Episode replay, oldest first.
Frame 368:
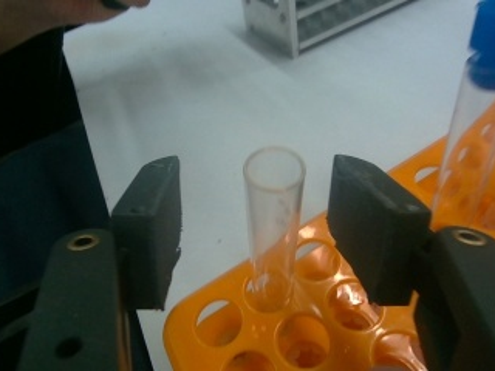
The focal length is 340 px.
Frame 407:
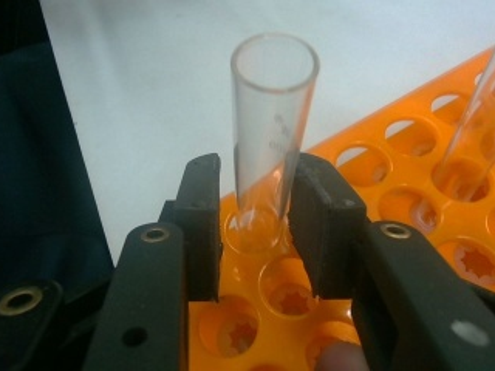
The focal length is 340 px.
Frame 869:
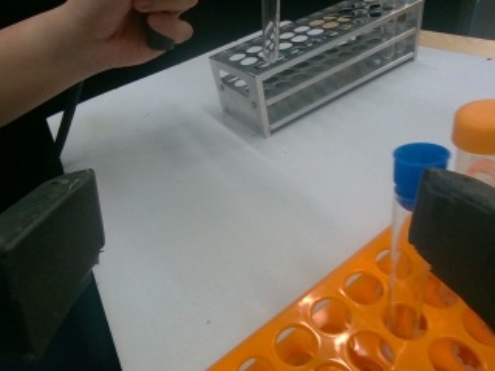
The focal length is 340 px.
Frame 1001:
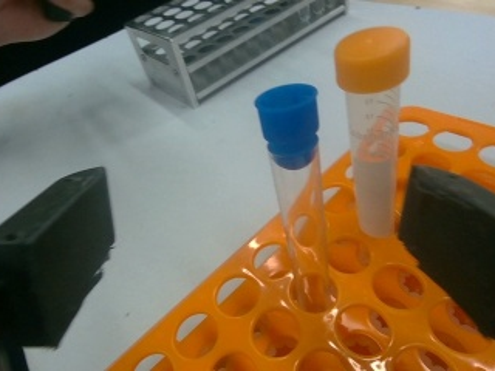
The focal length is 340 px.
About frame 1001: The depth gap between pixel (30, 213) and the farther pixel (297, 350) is 54 mm.
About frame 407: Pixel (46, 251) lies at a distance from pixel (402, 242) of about 251 mm.
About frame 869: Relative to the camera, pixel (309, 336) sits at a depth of 156 mm.
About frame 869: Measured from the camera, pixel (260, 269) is 245 mm away.
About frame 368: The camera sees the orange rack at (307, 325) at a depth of 122 mm.
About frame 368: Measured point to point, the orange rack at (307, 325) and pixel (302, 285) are 14 mm apart.
